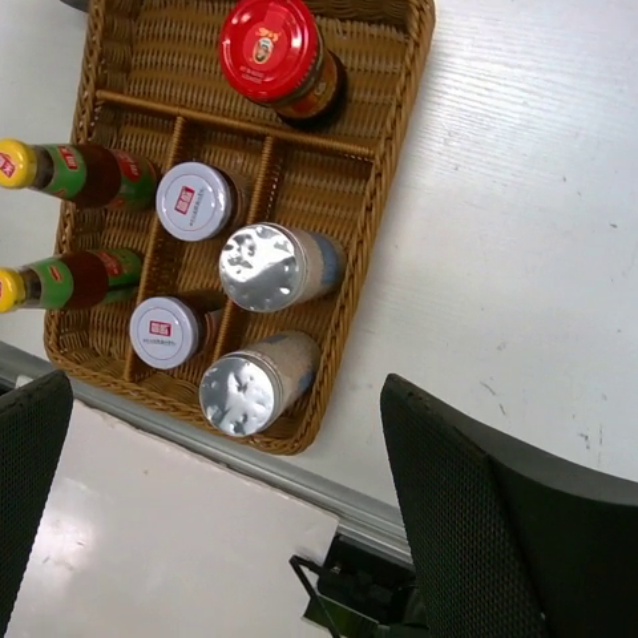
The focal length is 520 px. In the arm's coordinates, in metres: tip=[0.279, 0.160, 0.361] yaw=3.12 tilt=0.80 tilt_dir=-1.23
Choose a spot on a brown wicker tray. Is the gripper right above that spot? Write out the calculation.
Brown wicker tray: pixel (180, 93)
Spot straight below the gripper: (372, 293)
Error right in the image ~ -0.188 m
Error up in the image ~ 0.186 m
Image right, in the arm's axes = (cos(yaw), sin(yaw)) = (cos(3.12), sin(3.12)) = (-1.000, 0.022)
Image up, in the arm's axes = (-sin(yaw), cos(yaw)) = (-0.022, -1.000)
Move = error right * image right + error up * image up = -0.188 * (-1.000, 0.022) + 0.186 * (-0.022, -1.000) = (0.184, -0.190) m
Target = tip + move = (0.279, 0.160) + (0.184, -0.190) = (0.463, -0.030) m
Distance to move = sqrt(0.184**2 + (-0.190)**2) = 0.264 m
Lined up (within 0.02 m)? 0.264 >= 0.02, so no
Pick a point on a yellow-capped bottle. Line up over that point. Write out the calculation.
Yellow-capped bottle: pixel (91, 176)
Spot straight below the gripper: (372, 293)
Error right in the image ~ -0.205 m
Error up in the image ~ 0.095 m
Image right, in the arm's axes = (cos(yaw), sin(yaw)) = (cos(3.12), sin(3.12)) = (-1.000, 0.022)
Image up, in the arm's axes = (-sin(yaw), cos(yaw)) = (-0.022, -1.000)
Move = error right * image right + error up * image up = -0.205 * (-1.000, 0.022) + 0.095 * (-0.022, -1.000) = (0.203, -0.100) m
Target = tip + move = (0.279, 0.160) + (0.203, -0.100) = (0.482, 0.060) m
Distance to move = sqrt(0.203**2 + (-0.100)**2) = 0.226 m
Lined up to begin with (within 0.02 m)? 0.226 >= 0.02, so no
